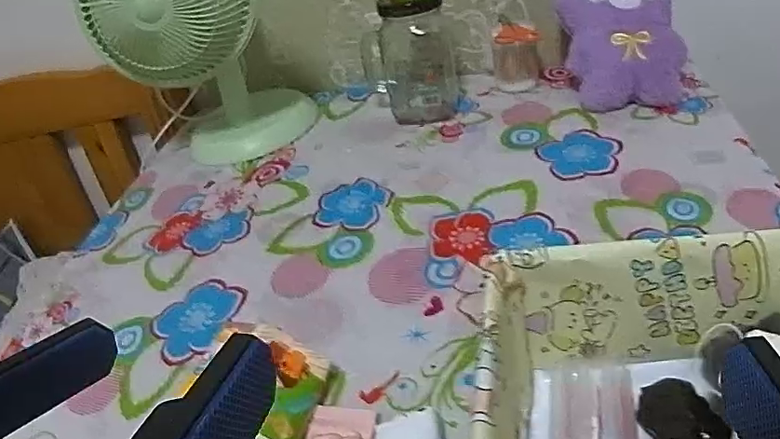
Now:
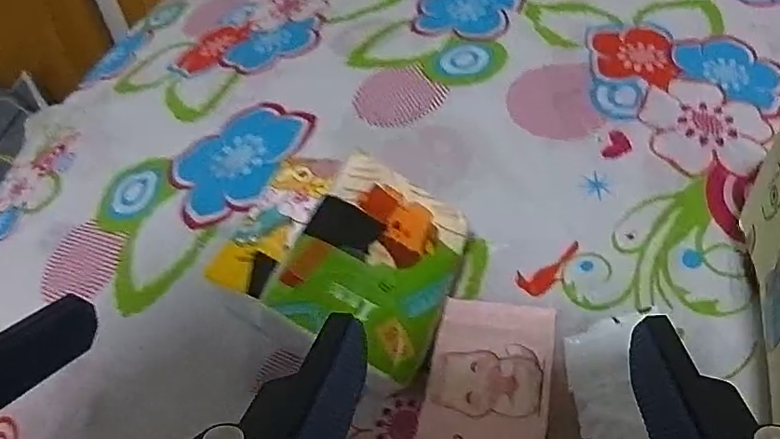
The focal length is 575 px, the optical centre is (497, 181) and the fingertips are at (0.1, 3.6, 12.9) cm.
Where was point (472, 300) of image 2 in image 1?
[331, 406]
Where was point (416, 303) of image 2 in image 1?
[294, 406]
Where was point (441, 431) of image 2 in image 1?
out of view
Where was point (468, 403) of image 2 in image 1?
out of view
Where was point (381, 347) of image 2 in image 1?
[273, 429]
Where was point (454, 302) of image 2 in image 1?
[321, 407]
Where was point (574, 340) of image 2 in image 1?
[380, 427]
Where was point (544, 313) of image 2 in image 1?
[369, 413]
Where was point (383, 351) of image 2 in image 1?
[274, 431]
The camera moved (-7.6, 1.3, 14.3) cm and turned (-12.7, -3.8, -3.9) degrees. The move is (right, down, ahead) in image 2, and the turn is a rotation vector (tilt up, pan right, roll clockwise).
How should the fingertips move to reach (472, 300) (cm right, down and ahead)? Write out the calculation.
Same point in image 1: (331, 406)
Lens distortion: too large to triangulate
Estimated depth ≈ 20.1 cm
Right of the camera = (x - centre x) × depth / focal length = (472 - 497) × 20.1 / 575 = -0.9 cm
Down from the camera = (y - centre y) × depth / focal length = (300 - 181) × 20.1 / 575 = 4.2 cm
Offset = (right, down, depth) - fingertips = (-0.9, 4.2, 20.1) - (0.1, 3.6, 12.9) = (-1.0, 0.6, 7.2) cm
Would the fingertips close on that exact spot? no
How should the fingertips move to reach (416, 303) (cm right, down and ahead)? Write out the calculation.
Same point in image 1: (294, 406)
Lens distortion: too large to triangulate
Estimated depth ≈ 18.4 cm
Right of the camera = (x - centre x) × depth / focal length = (416 - 497) × 18.4 / 575 = -2.6 cm
Down from the camera = (y - centre y) × depth / focal length = (303 - 181) × 18.4 / 575 = 3.9 cm
Offset = (right, down, depth) - fingertips = (-2.6, 3.9, 18.4) - (0.1, 3.6, 12.9) = (-2.7, 0.3, 5.5) cm
Would the fingertips close on that exact spot? no
